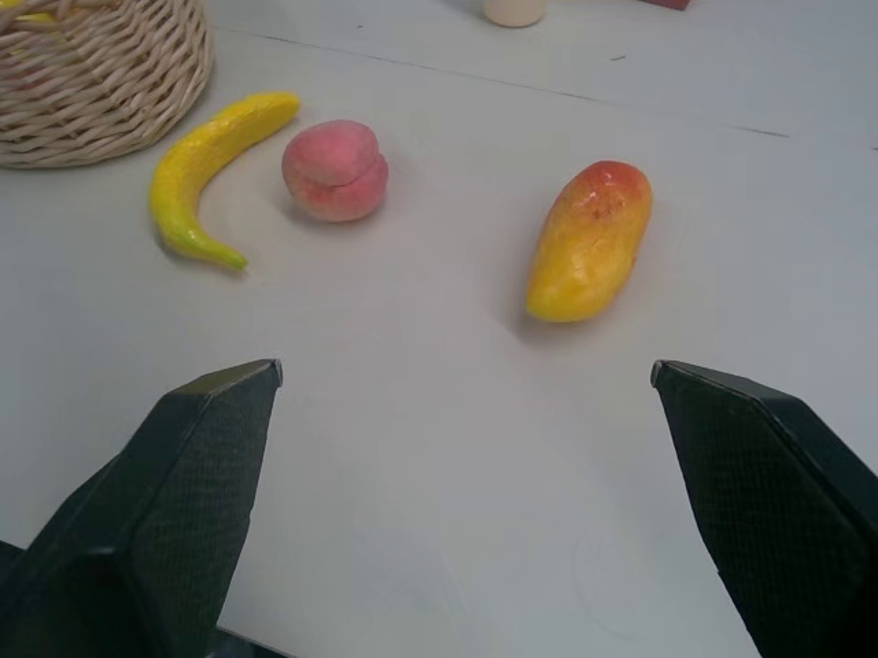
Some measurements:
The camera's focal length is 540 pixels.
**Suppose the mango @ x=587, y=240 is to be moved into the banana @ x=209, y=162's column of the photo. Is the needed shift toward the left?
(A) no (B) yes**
(B) yes

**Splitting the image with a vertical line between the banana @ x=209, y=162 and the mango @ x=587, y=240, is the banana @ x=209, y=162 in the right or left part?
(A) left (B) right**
(A) left

